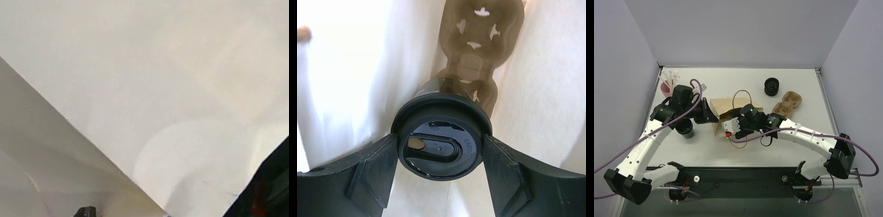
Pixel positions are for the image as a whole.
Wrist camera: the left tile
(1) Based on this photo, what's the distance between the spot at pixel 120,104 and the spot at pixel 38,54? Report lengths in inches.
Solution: 1.2in
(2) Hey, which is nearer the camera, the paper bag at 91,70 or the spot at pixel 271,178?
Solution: The paper bag at 91,70
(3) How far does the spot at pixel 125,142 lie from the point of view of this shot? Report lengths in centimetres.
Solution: 12.7cm
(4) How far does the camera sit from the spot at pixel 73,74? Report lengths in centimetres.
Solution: 13.0cm
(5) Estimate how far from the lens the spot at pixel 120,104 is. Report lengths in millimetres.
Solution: 131mm
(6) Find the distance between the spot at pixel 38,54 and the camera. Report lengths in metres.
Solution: 0.130m
